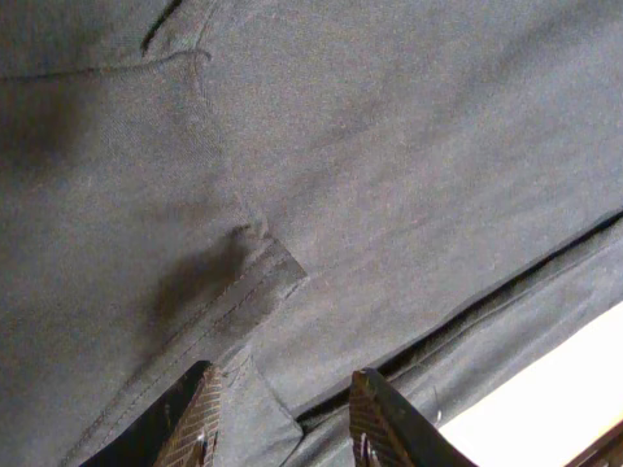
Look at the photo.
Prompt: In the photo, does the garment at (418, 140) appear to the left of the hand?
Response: nope

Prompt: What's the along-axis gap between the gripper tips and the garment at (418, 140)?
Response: ~4.1 in

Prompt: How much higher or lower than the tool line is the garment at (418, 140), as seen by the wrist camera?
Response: up: 1.2 in

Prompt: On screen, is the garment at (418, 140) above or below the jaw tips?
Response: above

